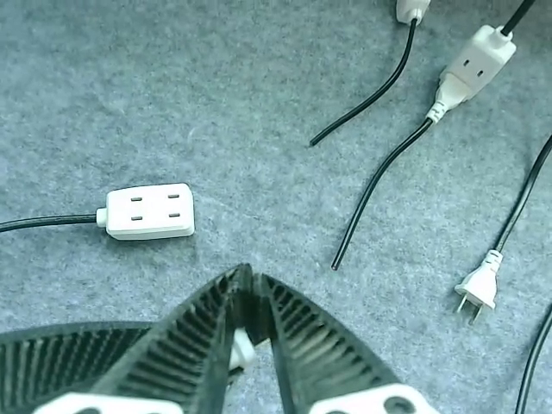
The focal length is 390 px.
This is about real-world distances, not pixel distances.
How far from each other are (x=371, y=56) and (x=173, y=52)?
0.426 ft

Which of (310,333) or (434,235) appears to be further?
(434,235)

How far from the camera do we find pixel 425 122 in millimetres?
252

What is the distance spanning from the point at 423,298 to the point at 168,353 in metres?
0.19

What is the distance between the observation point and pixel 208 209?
24.2 cm

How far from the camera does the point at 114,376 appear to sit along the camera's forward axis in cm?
7.9

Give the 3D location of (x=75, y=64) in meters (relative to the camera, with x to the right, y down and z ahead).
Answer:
(-0.130, -0.090, 0.244)

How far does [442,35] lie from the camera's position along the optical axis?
0.27 m

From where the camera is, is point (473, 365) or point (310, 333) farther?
point (473, 365)

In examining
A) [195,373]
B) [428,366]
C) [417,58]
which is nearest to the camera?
[195,373]

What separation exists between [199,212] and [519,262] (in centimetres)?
20.5

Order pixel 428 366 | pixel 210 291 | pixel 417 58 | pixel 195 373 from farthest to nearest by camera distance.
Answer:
pixel 417 58 > pixel 428 366 > pixel 210 291 > pixel 195 373

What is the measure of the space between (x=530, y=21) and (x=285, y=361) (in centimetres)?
30.4

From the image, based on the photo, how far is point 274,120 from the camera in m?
0.25

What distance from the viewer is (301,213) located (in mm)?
242

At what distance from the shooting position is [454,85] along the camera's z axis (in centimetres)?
25.1

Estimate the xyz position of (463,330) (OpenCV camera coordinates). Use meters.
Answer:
(0.110, 0.076, 0.240)

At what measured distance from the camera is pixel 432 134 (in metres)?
0.26

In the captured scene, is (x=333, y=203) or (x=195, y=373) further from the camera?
(x=333, y=203)

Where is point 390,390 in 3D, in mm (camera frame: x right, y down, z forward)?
(22, 37, 80)

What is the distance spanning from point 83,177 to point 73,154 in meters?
0.01

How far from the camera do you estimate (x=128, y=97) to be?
24.5 cm

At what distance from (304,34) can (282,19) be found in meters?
0.02
